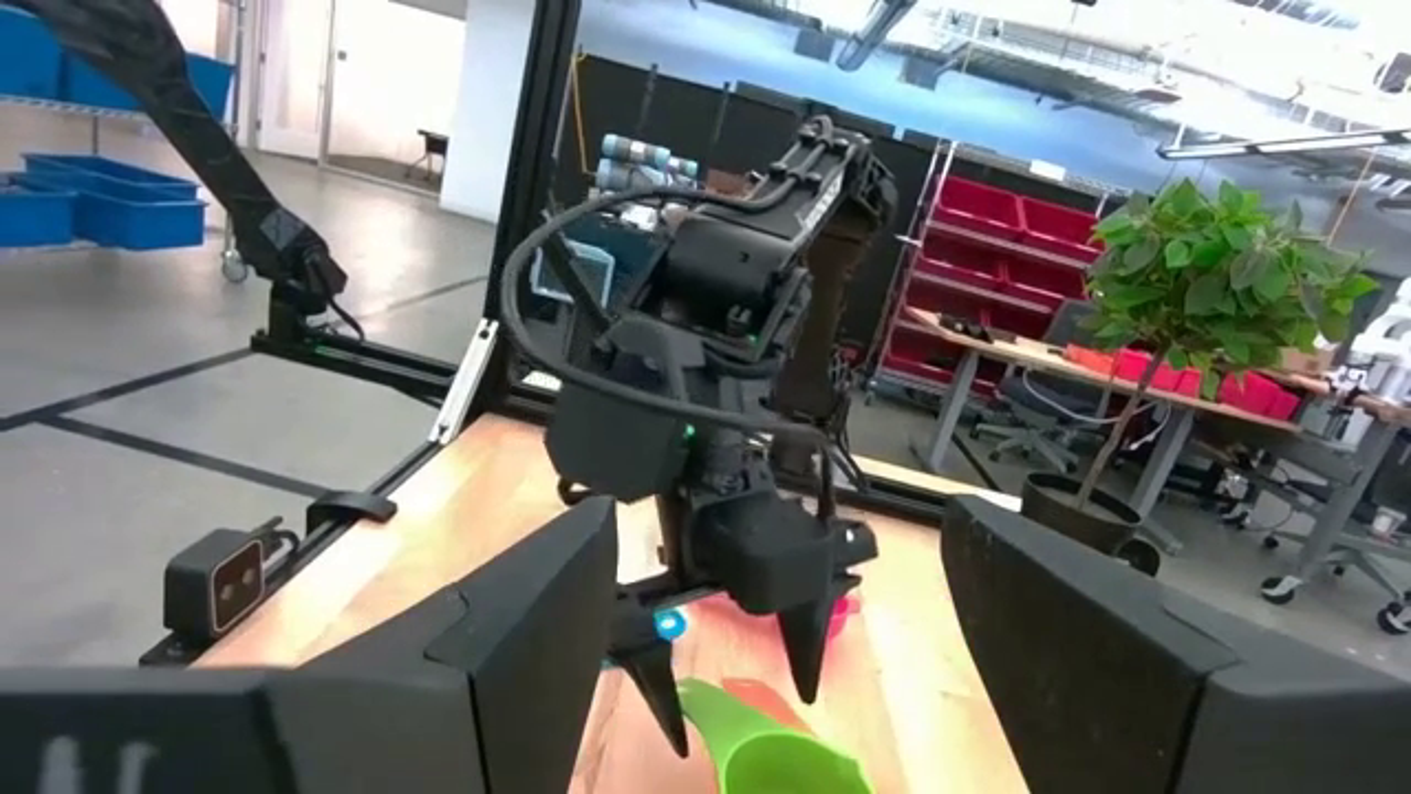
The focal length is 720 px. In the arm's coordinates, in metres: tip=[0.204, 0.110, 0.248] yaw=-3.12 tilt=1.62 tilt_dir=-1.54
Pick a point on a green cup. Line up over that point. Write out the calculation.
Green cup: at (772, 759)
Where the gripper would land: below the image
Error right in the image ≈ 0.078 m
Error up in the image ≈ 0.196 m
Image right, in the arm's axes = (cos(yaw), sin(yaw)) = (cos(-3.12), sin(-3.12)) = (-1.000, -0.022)
Image up, in the arm's axes = (-sin(yaw), cos(yaw)) = (0.022, -1.000)
Move = error right * image right + error up * image up = 0.078 * (-1.000, -0.022) + 0.196 * (0.022, -1.000) = (-0.074, -0.198) m
Target = tip + move = (0.204, 0.110) + (-0.074, -0.198) = (0.130, -0.088) m
Distance to move = sqrt((-0.074)^2 + (-0.198)^2) = 0.211 m
Already lined up (within 0.02 m)? 0.211 >= 0.02, so no
